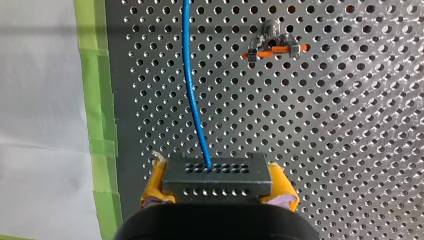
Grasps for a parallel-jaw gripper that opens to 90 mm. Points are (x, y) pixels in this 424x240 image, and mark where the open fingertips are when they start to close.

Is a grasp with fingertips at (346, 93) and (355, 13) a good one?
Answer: No

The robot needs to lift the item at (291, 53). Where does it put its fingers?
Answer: [[271, 23], [272, 68]]

